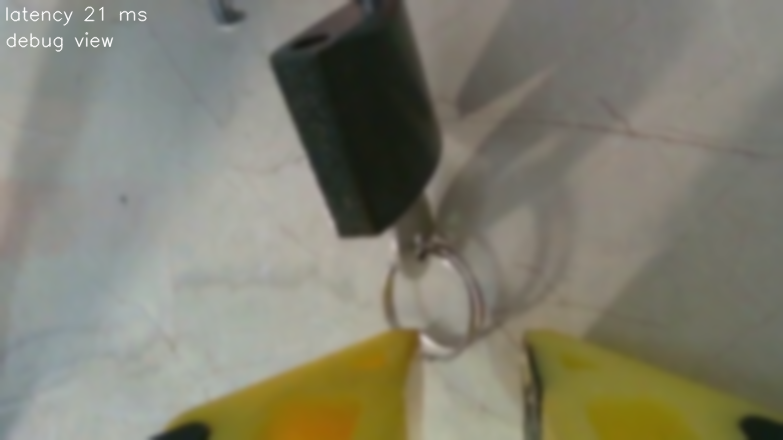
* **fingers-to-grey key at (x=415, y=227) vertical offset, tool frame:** up by 1.1 centimetres
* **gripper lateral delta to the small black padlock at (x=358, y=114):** left by 1.5 centimetres
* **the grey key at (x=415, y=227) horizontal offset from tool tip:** left by 1.0 centimetres
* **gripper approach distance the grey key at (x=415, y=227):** 2.0 centimetres
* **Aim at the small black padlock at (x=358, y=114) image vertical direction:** up
